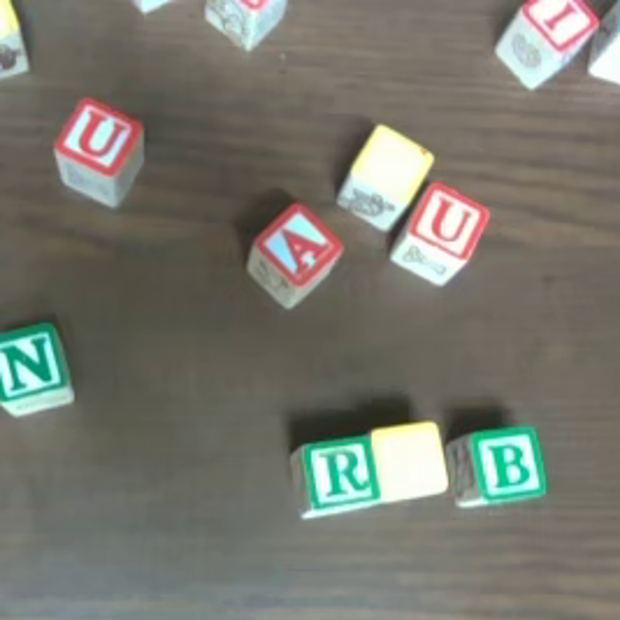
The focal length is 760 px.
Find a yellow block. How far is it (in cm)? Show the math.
Location: (405, 444)
Endpoints: (403, 425), (415, 498)
Span in the image = √((415 - 403)² + (498 - 425)²) = 74 px
Actual span ≈ 3.1 cm
Distance = focal length × actual span / span in the image = 760 × 3.1 / 74 = 31.8 cm
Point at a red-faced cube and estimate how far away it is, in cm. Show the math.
Location: (101, 140)
Endpoints: (81, 190), (120, 111)
Span in the image = √((120 - 81)² + (190 - 111)²) = 88 px
Actual span ≈ 3.9 cm
Distance = focal length × actual span / span in the image = 760 × 3.9 / 88 = 33.7 cm
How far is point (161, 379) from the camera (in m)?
0.34
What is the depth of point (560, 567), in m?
0.35
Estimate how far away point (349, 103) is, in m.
0.38
